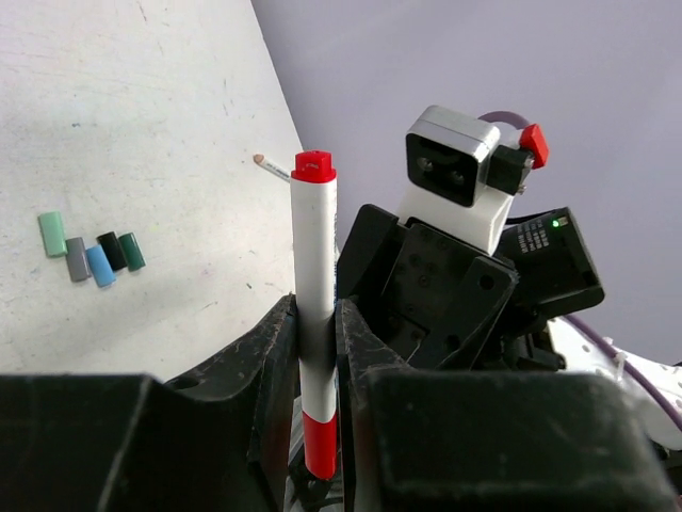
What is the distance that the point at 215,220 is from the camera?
46.4 centimetres

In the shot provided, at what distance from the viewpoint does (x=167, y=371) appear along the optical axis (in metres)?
0.36

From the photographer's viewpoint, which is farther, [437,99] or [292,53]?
[292,53]

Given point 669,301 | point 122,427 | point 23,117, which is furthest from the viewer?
point 669,301

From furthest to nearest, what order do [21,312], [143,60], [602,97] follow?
1. [602,97]
2. [143,60]
3. [21,312]

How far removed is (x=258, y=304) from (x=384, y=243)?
301mm

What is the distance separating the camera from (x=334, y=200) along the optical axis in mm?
118

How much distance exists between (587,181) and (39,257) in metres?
0.69

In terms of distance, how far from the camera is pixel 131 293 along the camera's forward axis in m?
0.35

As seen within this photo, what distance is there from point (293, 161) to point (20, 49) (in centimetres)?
39.6

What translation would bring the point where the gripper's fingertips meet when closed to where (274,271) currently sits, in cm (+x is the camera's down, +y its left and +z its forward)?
(-0.2, 7.0, 39.3)

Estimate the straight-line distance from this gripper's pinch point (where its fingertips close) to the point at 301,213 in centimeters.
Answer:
4.3

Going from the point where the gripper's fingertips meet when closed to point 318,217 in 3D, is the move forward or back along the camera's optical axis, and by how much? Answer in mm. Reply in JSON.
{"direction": "back", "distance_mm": 32}

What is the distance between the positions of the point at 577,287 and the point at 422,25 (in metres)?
0.55

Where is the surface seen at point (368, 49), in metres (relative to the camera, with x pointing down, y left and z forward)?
(-0.343, -0.057, 0.680)

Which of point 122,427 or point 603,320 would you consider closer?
point 122,427

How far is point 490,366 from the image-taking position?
290mm

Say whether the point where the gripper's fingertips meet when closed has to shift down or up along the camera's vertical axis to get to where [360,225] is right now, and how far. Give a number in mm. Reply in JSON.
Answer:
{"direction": "up", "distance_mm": 35}

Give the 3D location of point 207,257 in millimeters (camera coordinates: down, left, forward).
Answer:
(-2, 132, 438)

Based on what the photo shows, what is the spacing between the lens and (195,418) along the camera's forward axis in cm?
4.5

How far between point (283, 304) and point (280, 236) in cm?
45.0

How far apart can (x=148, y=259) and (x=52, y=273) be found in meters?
0.08

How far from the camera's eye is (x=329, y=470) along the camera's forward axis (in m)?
0.16

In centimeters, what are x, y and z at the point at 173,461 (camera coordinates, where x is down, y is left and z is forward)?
(2.0, 1.6, 4.2)

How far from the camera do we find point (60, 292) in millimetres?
294

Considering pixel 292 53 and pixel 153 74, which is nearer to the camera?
pixel 153 74

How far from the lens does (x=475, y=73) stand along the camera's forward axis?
635mm
